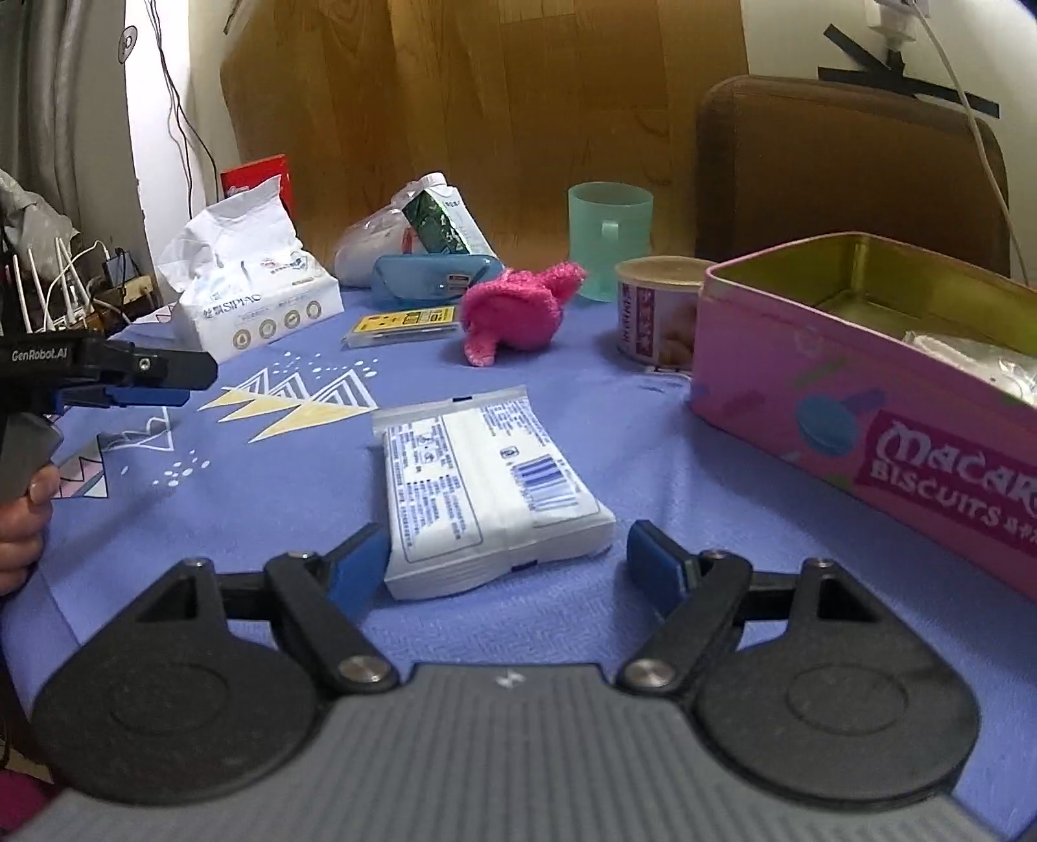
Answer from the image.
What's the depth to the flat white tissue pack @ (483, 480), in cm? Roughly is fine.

Roughly 15 centimetres.

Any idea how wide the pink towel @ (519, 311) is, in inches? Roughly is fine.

Roughly 2 inches.

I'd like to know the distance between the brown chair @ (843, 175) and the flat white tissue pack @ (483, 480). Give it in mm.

Roughly 450 millimetres.

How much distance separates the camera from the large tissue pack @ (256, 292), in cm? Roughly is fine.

Roughly 38 centimetres.

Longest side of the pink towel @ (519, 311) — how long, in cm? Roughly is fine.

Roughly 8 centimetres.

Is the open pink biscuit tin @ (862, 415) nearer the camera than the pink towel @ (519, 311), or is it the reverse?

The open pink biscuit tin.

